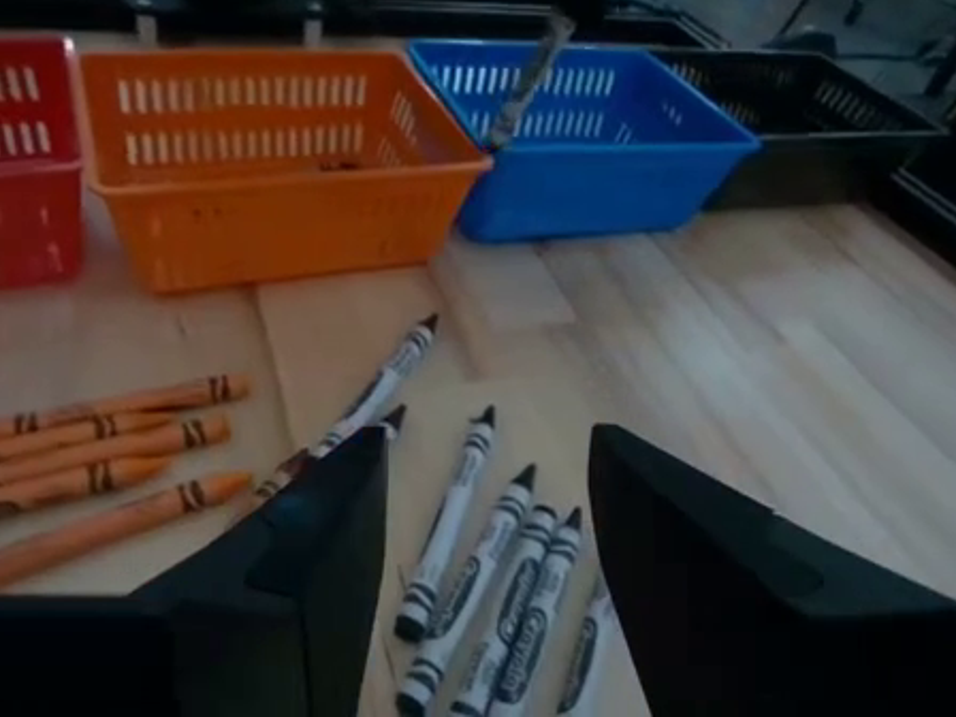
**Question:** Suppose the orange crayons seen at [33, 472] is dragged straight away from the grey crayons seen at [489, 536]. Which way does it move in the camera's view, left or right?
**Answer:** Left.

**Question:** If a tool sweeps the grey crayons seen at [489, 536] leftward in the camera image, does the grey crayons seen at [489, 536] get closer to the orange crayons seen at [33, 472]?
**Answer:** Yes.

